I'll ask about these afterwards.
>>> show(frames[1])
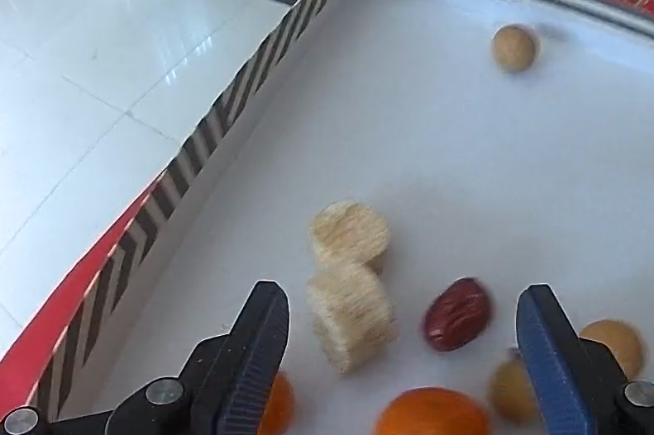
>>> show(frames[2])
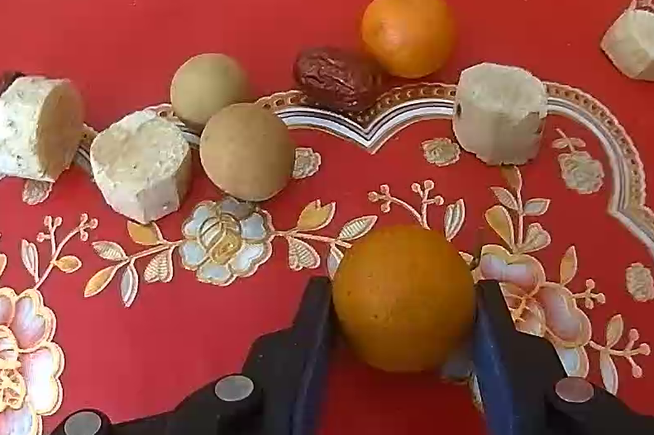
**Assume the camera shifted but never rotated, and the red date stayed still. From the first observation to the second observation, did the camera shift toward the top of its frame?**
no

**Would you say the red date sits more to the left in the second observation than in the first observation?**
yes

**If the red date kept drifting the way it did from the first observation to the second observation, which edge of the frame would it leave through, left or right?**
left

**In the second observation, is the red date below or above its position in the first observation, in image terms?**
above

